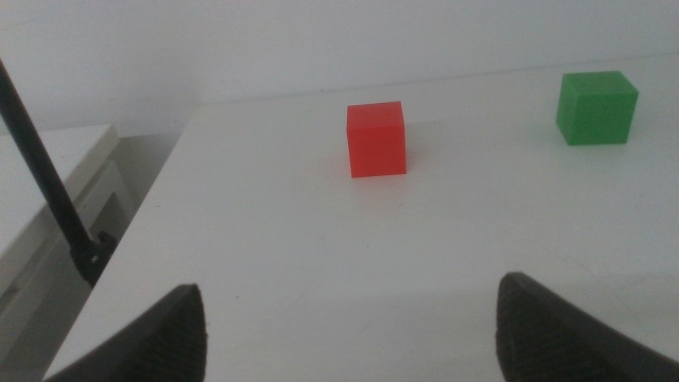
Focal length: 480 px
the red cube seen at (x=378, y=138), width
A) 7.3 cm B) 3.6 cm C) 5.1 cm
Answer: C
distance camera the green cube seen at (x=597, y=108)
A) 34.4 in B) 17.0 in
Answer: B
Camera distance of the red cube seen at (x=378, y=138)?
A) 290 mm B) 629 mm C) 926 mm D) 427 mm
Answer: D
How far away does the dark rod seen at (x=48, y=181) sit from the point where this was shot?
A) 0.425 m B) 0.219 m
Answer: A
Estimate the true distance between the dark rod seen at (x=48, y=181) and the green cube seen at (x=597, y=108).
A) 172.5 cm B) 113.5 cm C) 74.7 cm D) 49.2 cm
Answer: D
